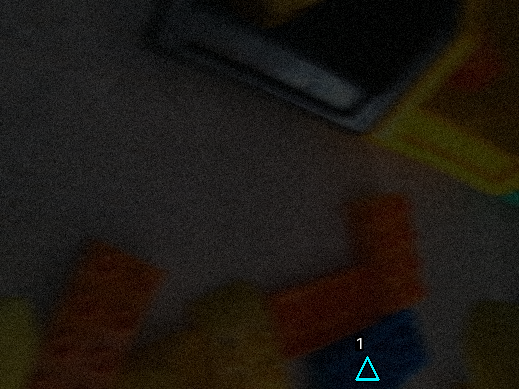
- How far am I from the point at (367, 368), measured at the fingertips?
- The gap is 16.1cm.
